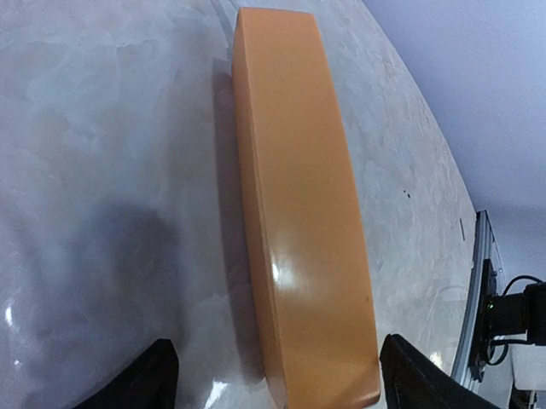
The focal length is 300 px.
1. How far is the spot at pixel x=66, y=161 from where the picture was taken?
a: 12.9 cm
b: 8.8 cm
b
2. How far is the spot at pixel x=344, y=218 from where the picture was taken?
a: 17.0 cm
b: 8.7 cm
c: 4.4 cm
b
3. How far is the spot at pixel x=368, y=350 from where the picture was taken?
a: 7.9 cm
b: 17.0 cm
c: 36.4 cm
a
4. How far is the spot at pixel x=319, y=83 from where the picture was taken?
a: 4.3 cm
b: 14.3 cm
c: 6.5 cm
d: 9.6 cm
d
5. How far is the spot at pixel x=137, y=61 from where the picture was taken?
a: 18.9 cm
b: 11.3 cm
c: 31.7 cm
b
